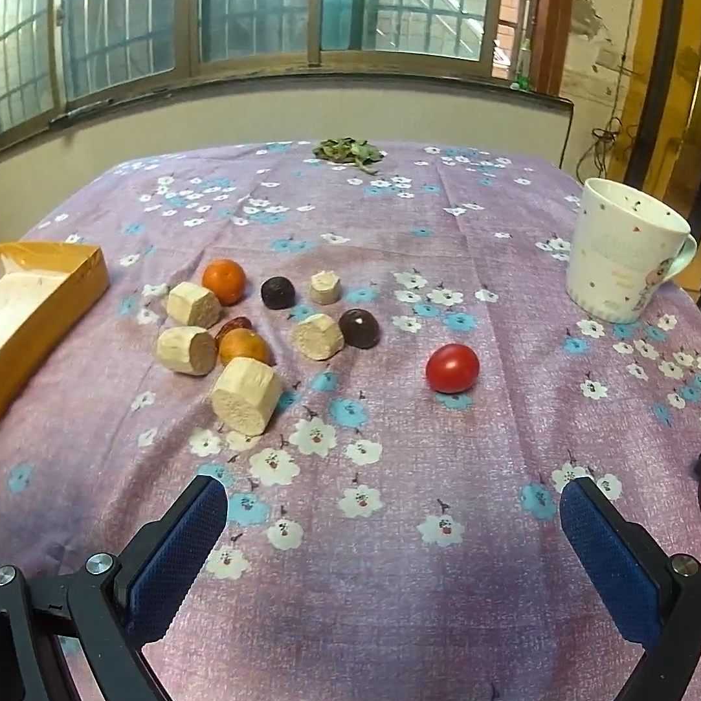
red tomato position in the image ... [453, 369]
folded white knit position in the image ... no folded white knit in this image
